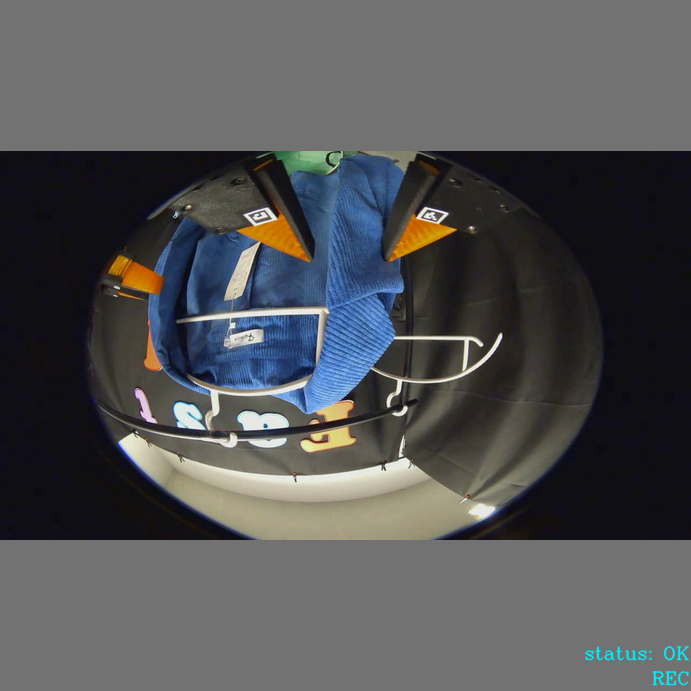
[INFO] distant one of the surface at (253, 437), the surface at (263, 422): The surface at (263, 422)
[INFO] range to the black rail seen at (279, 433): 209 mm
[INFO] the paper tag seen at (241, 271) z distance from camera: 171 mm
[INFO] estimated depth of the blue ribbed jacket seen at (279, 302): 166 mm
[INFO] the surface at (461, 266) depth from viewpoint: 534 mm
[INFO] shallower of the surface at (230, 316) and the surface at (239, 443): The surface at (230, 316)
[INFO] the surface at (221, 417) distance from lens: 537 mm
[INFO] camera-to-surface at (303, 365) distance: 160 mm
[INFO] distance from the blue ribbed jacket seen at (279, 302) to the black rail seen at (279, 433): 205 mm
